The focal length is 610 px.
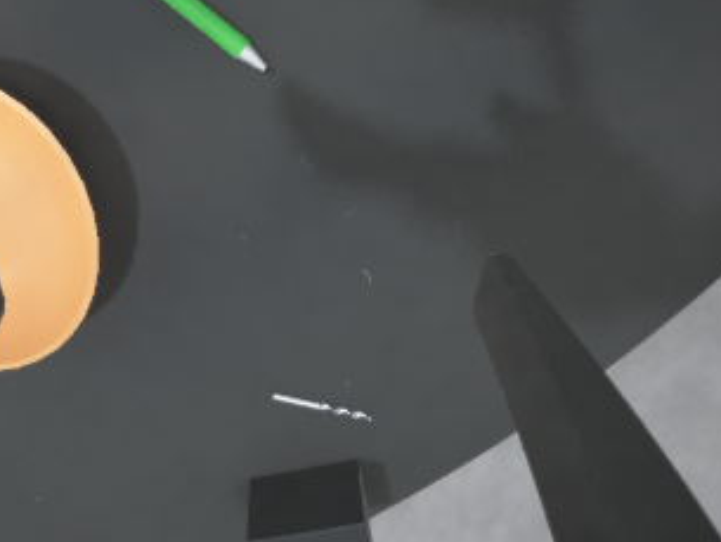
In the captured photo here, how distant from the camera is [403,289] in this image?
0.938ft

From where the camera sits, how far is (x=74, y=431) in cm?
30.4

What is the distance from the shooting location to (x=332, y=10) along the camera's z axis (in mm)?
225

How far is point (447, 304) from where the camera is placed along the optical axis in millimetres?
293

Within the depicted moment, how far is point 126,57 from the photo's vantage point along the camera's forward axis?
0.221 m

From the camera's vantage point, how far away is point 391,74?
240 mm

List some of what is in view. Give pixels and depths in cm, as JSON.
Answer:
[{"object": "block", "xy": [308, 521], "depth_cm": 29.6}]

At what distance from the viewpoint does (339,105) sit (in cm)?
24.3
